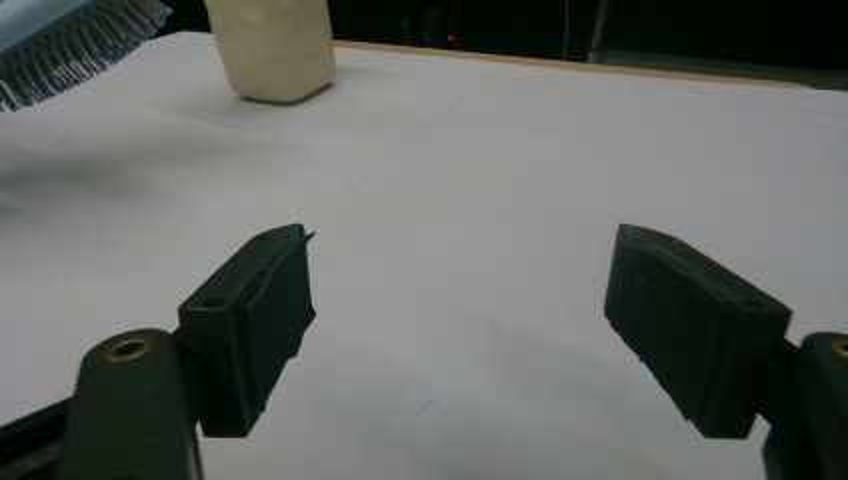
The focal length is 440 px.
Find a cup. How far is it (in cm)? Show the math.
Position in the image: (273, 45)
Edge pixels: (221, 52), (333, 52)
Span in the image = 333 − 221 = 112 px
Actual span ≈ 9.4 cm
Distance from the camera = focal length × actual span / span in the image = 440 × 9.4 / 112 = 36.9 cm
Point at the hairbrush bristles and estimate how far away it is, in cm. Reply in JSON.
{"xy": [71, 41], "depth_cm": 22.1}
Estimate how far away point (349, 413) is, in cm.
14.5
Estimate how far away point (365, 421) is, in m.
0.142
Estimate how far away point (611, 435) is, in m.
0.134
